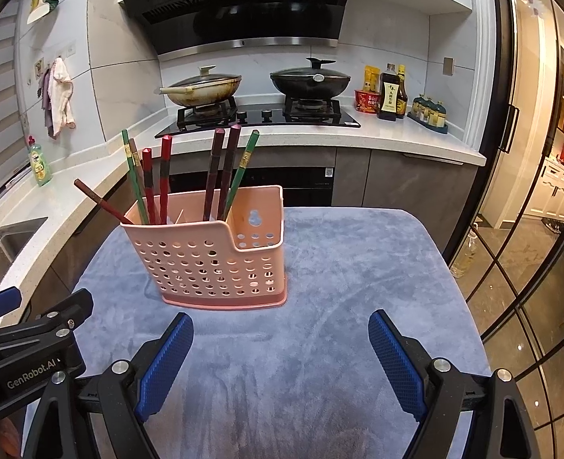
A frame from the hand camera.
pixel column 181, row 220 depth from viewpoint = 297 mm.
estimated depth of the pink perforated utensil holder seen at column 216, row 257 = 259 mm.
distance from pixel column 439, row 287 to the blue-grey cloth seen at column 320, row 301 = 197 mm.
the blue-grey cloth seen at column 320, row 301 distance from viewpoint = 323 mm.
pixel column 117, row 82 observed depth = 693 mm.
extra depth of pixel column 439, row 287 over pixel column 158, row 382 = 258 mm.
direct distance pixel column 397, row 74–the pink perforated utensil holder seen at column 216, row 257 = 1171 mm.
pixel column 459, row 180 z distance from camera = 809 mm.
